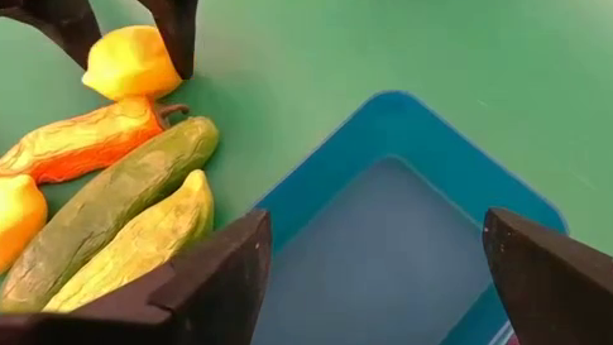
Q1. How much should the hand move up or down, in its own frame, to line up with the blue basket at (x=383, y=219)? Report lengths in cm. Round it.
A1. Shift 8 centimetres down.

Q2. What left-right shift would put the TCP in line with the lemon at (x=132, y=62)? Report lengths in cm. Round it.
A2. Approximately 16 centimetres to the left.

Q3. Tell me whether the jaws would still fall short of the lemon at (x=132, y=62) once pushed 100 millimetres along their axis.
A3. yes

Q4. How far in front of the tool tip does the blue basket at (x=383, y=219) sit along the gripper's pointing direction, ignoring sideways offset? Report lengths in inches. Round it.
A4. 6 inches along the approach axis.

